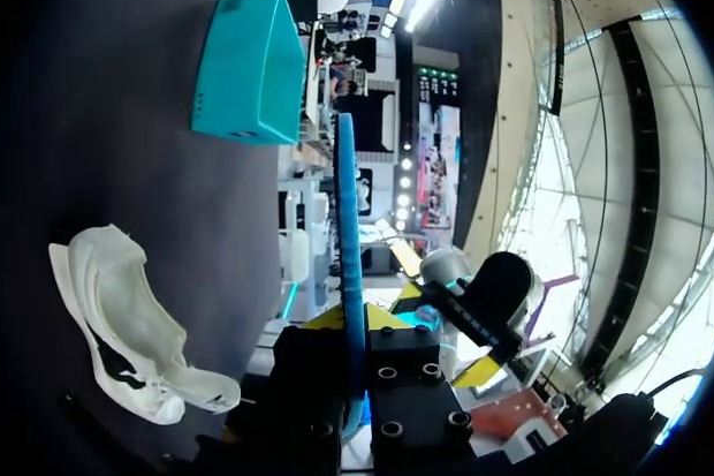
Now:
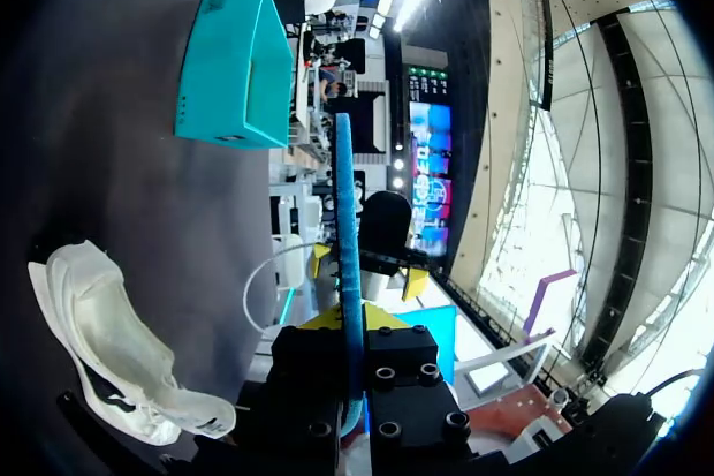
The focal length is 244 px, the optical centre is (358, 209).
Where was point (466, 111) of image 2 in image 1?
[476, 113]
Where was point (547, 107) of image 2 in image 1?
[556, 112]
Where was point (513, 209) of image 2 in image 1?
[519, 212]
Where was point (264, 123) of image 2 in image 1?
[277, 121]
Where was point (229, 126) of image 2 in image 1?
[244, 122]
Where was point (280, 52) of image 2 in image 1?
[293, 53]
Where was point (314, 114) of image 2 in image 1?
[324, 112]
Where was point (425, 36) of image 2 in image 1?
[437, 37]
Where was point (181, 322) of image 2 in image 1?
[189, 308]
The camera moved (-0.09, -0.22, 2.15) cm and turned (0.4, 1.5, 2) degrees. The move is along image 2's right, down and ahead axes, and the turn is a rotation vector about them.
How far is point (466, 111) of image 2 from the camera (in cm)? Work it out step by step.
Match in image 1: (476, 113)
Lens distortion: too large to triangulate
Depth ≈ 580.3 cm
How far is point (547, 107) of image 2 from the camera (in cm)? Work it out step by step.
Match in image 1: (556, 112)
Lens distortion: too large to triangulate
Depth ≈ 413.4 cm
